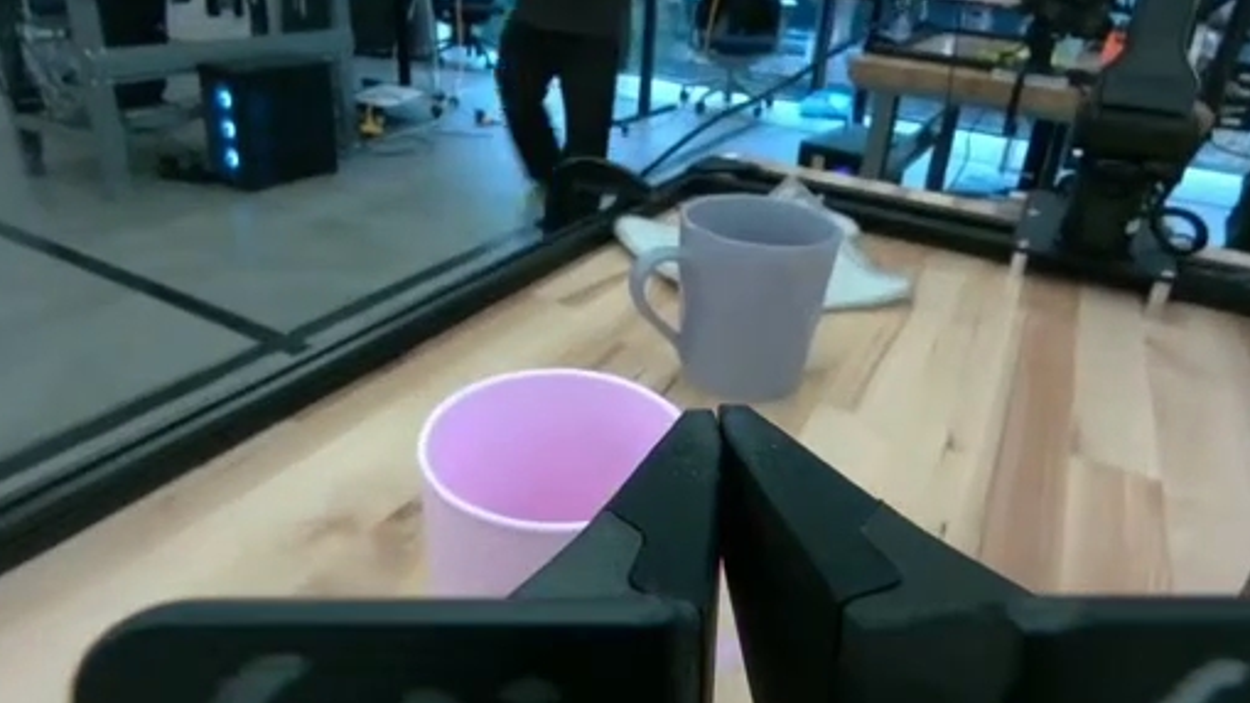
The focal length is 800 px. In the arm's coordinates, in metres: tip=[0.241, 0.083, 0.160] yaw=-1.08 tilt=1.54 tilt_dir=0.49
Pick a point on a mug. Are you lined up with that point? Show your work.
Mug: at (755, 254)
Going straight down, the gripper lands: below the image
Gap right in the image ≈ 0.052 m
Gap up in the image ≈ 0.290 m
Image right, in the arm's axes = (cos(yaw), sin(yaw)) = (cos(-1.08), sin(-1.08)) = (0.471, -0.882)
Image up, in the arm's axes = (-sin(yaw), cos(yaw)) = (0.882, 0.471)
Move = gap right * image right + gap up * image up = 0.052 * (0.471, -0.882) + 0.290 * (0.882, 0.471) = (0.280, 0.091) m
Target = tip + move = (0.241, 0.083) + (0.280, 0.091) = (0.521, 0.174) m
Distance to move = sqrt(0.280^2 + 0.091^2) = 0.294 m
Lined up (within 0.02 m)? 0.294 >= 0.02, so no
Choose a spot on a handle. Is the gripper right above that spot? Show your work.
Handle: at (666, 254)
Going straight down, the gripper lands: below the image
Gap right in the image ≈ 0.009 m
Gap up in the image ≈ 0.315 m
Image right, in the arm's axes = (cos(yaw), sin(yaw)) = (cos(-1.08), sin(-1.08)) = (0.471, -0.882)
Image up, in the arm's axes = (-sin(yaw), cos(yaw)) = (0.882, 0.471)
Move = gap right * image right + gap up * image up = 0.009 * (0.471, -0.882) + 0.315 * (0.882, 0.471) = (0.282, 0.140) m
Target = tip + move = (0.241, 0.083) + (0.282, 0.140) = (0.523, 0.223) m
Distance to move = sqrt(0.282^2 + 0.140^2) = 0.315 m
Lined up (within 0.02 m)? 0.315 >= 0.02, so no
